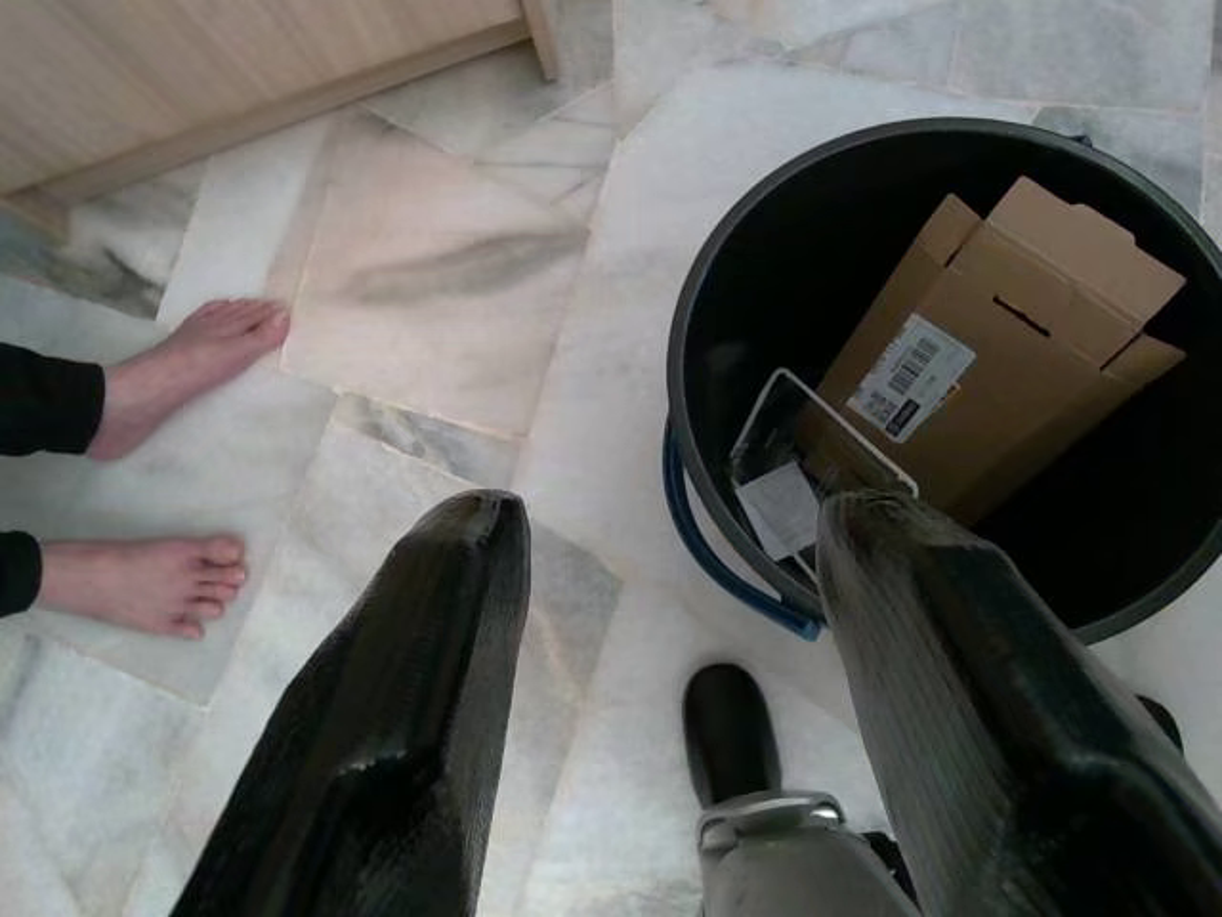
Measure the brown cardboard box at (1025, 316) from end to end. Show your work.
Actual size: about 21.4 cm
Edges: (888, 454), (1116, 226)
Apparent size = sqrt((1116 - 888)^2 + (454 - 226)^2) = 322 px
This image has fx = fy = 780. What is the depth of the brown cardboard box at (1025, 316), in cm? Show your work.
Depth = focal length * actual size / apparent size = 780 * 21.4 / 322 = 51.8 cm
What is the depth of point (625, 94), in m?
0.801
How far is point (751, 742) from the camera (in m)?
0.606
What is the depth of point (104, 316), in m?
0.837
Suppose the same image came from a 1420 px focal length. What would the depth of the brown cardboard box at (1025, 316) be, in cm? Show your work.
Depth = focal length * actual size / apparent size = 1420 * 21.4 / 322 = 94.4 cm
